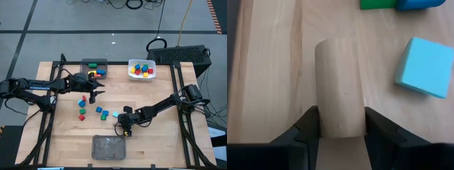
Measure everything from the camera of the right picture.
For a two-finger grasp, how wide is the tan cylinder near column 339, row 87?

1 inch

